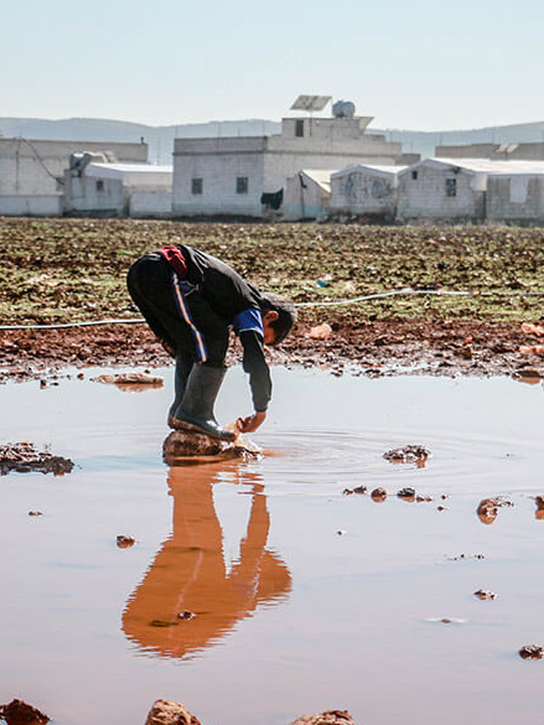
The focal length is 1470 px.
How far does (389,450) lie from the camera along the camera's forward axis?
8641mm

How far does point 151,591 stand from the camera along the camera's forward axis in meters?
5.54

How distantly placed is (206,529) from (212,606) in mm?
1320

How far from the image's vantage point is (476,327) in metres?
15.4

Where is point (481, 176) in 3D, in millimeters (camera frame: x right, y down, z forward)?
(8846, -7851, 62104)

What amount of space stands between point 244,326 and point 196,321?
13.9 inches

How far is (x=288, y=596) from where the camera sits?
550cm

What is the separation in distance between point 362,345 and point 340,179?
52497mm

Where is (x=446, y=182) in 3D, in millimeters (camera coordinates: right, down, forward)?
(7488, -7700, 63019)

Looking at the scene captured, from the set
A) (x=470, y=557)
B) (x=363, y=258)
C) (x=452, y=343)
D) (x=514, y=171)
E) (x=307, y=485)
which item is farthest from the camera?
(x=514, y=171)

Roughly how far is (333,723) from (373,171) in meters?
62.0

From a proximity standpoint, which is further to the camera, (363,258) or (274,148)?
(274,148)

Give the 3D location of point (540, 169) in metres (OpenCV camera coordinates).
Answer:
(11.40, -8.19, 62.30)

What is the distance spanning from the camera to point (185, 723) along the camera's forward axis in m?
3.79

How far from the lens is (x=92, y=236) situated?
1571 inches

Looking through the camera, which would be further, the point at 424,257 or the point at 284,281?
the point at 424,257

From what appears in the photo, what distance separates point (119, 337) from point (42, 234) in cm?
2728

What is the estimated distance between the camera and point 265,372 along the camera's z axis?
26.2 feet

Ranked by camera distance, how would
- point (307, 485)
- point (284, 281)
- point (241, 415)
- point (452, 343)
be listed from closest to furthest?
1. point (307, 485)
2. point (241, 415)
3. point (452, 343)
4. point (284, 281)

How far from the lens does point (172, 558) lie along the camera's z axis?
20.1 ft

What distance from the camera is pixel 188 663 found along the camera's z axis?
15.2ft

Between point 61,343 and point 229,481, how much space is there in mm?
5977
